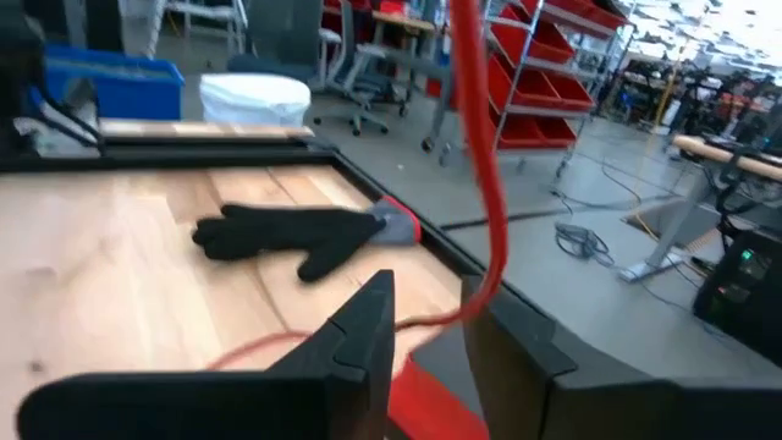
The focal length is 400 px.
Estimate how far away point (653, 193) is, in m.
3.62
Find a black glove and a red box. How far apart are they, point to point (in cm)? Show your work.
Black glove: pixel (330, 231), depth ≈ 39.5 cm
Red box: pixel (550, 48), depth ≈ 271.3 cm
Difference across the image ≈ 166.8 cm
Depth difference = 271.3 - 39.5 = 231.8 cm
Distance = √(difference across the image² + depth difference²) = √(166.8² + 231.8²) = 285.6 cm
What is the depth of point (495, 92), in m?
2.85
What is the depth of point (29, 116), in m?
0.39
